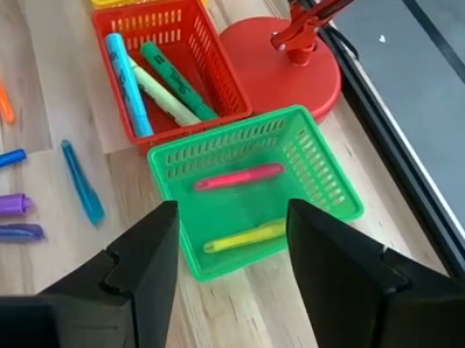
Moving forward 10cm along where it's aimed, does the hand stay short of the green bin at (289, 167)?
(A) No
(B) Yes
B
Estimate how far the green bin at (289, 167) sits to the left or right of the gripper tips.
(A) left: 7.6cm
(B) right: 7.6cm
B
